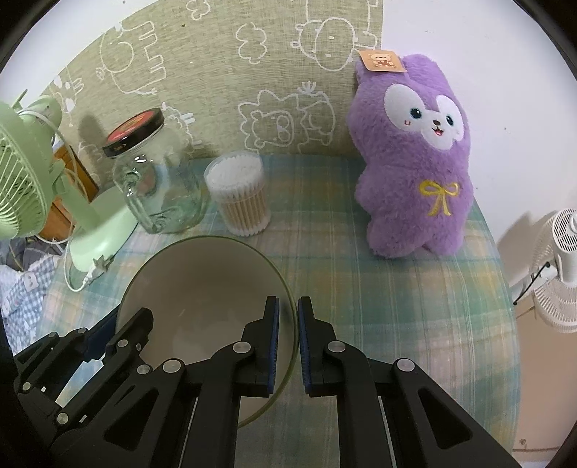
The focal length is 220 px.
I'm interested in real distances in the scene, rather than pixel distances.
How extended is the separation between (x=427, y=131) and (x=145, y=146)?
0.815 feet

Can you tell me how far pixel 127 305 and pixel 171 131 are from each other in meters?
0.174

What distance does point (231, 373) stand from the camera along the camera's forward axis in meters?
0.062

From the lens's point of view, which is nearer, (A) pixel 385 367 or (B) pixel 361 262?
(A) pixel 385 367

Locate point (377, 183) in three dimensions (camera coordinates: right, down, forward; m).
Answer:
(0.080, -0.046, 0.188)

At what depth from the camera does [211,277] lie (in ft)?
0.520

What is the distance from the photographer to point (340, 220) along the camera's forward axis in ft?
0.799

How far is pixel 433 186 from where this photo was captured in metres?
0.161

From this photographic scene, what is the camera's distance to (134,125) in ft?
0.513

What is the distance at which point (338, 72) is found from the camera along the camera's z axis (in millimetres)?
207

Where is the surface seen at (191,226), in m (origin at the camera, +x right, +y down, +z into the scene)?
(-0.117, -0.010, 0.255)

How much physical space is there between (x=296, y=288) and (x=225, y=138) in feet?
0.760

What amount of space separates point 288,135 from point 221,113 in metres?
0.097

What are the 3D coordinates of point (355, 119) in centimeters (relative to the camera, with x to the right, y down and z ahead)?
(6.3, -11.0, 18.7)

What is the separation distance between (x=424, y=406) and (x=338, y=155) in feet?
1.016

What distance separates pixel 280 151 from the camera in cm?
30.9

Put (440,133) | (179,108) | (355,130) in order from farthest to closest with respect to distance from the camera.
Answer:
(179,108)
(355,130)
(440,133)

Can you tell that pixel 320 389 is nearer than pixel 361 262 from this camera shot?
Yes

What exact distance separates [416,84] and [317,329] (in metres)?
0.223

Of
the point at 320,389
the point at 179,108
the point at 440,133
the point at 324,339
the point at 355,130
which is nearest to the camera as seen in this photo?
the point at 320,389

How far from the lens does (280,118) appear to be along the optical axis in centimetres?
26.7

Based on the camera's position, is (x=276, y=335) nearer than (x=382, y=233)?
Yes

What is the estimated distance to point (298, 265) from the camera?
0.215 meters
